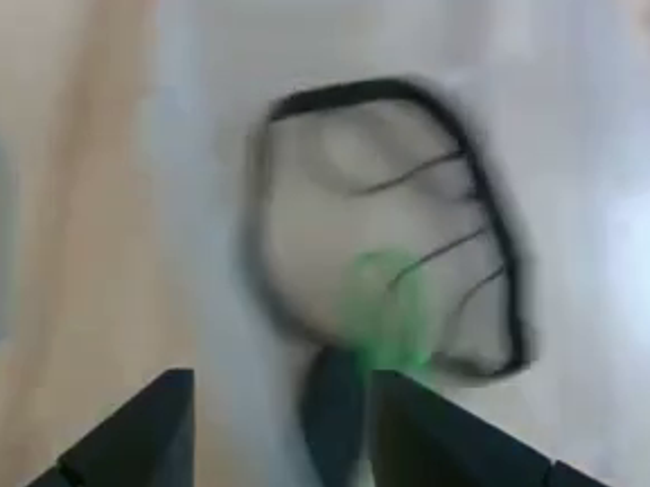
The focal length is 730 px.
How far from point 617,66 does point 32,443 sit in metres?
0.31

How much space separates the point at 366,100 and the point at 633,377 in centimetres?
15.1

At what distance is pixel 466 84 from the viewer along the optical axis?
0.32 meters

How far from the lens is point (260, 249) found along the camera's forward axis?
0.824 feet

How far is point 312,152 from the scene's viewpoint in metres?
0.28

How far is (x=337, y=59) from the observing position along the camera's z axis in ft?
0.98

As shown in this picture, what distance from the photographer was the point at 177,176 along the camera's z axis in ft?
0.82

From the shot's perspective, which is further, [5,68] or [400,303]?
[400,303]

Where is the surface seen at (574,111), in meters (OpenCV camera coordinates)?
(0.109, -0.058, 0.346)

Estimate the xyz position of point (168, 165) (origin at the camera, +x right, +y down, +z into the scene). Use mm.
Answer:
(-54, -27, 249)

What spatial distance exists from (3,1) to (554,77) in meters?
0.24

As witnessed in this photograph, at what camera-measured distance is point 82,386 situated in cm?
20.9

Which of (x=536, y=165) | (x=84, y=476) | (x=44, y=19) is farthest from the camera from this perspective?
(x=536, y=165)

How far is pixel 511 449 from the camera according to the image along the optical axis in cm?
8.2

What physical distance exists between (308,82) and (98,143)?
88 mm

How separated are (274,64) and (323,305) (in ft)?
0.32

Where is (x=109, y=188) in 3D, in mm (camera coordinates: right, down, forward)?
(-71, -18, 237)

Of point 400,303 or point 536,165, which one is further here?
point 536,165

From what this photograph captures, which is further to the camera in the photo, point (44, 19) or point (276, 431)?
point (44, 19)

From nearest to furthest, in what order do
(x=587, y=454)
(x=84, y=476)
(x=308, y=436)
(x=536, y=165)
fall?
(x=84, y=476)
(x=308, y=436)
(x=587, y=454)
(x=536, y=165)

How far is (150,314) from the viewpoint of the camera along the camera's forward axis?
226 mm

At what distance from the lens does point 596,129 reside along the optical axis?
13.69 inches
